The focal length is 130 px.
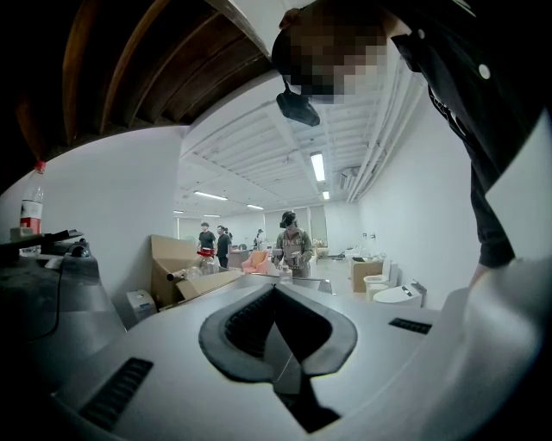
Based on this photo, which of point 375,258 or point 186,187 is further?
point 186,187

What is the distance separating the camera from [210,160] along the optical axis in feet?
7.54

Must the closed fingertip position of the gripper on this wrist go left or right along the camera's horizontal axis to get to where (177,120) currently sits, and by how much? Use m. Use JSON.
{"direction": "left", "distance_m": 1.086}

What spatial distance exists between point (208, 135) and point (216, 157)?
93.6 cm

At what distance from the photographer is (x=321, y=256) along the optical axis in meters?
4.63

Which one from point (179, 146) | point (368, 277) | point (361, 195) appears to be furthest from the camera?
point (361, 195)

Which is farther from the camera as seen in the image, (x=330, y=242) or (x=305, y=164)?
(x=330, y=242)

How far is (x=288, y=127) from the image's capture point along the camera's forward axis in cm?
153.5

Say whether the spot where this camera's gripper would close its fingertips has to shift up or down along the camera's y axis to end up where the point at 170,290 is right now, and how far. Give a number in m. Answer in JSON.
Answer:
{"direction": "down", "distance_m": 0.363}

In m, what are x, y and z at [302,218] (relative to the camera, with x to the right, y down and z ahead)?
(1.023, -0.115, 4.824)

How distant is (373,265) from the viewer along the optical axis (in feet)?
7.35

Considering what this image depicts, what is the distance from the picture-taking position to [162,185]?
1074 millimetres

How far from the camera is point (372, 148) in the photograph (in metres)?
1.51

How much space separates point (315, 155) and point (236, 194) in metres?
3.08

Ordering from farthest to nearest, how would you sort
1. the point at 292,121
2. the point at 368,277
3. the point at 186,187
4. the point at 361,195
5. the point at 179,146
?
the point at 361,195 → the point at 186,187 → the point at 368,277 → the point at 292,121 → the point at 179,146

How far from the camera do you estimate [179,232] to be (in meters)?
4.18

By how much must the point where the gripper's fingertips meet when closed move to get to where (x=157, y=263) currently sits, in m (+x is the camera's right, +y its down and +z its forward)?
(-0.944, 0.280, 0.687)

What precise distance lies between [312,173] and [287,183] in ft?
3.18

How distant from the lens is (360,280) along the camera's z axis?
7.843ft

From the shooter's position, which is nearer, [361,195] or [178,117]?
[178,117]

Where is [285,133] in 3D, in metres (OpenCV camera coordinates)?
(0.134, -1.189, 1.562)

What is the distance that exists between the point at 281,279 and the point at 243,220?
440.1 cm

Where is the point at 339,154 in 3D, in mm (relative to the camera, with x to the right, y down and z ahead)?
(1326, -1385, 2351)

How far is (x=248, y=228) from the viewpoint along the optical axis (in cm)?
477.3

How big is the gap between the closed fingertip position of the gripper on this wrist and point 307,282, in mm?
626

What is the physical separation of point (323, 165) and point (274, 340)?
2.48 m

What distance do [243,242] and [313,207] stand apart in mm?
2904
